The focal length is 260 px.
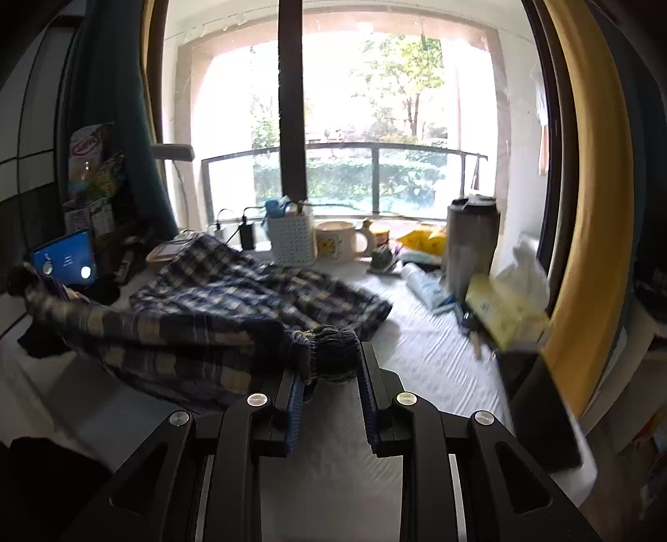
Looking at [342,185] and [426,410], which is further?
[342,185]

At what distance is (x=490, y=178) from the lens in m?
1.69

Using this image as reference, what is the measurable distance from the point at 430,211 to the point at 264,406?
2293 mm

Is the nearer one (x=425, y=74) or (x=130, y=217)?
(x=130, y=217)

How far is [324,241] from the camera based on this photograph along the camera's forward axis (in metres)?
0.56

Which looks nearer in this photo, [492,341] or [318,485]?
[318,485]

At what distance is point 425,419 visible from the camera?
0.07 meters

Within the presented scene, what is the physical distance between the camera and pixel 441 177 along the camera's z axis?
6.228 feet

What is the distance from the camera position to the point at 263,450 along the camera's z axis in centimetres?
6.2

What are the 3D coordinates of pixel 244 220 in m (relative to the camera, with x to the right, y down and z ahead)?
(-0.220, -0.164, 0.609)

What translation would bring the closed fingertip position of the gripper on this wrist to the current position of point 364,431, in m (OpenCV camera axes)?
(0.028, 0.094, 0.074)

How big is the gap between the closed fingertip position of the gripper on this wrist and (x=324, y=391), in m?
0.14

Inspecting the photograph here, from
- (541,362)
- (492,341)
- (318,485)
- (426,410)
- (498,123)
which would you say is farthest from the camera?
(498,123)

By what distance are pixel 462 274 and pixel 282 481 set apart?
0.35 meters

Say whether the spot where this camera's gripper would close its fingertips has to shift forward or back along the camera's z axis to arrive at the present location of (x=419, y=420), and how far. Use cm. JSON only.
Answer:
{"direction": "back", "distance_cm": 6.5}

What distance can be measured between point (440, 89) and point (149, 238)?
7.476 ft

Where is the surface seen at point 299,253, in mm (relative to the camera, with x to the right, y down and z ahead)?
(-70, -70, 555)

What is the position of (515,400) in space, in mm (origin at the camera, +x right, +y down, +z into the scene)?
(174, 109, 180)

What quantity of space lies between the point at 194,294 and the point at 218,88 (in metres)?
2.23

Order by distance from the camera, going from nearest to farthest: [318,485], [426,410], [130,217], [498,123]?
[426,410] < [318,485] < [130,217] < [498,123]

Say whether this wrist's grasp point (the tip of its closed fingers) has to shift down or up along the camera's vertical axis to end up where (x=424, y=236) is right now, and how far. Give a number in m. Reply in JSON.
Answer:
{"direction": "up", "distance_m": 0.139}

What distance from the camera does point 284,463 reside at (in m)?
0.18

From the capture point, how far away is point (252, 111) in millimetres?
1730

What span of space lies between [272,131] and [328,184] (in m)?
0.66

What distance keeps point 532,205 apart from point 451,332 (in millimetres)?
1863

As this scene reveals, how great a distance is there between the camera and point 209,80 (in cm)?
154.8

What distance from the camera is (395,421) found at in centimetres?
7.0
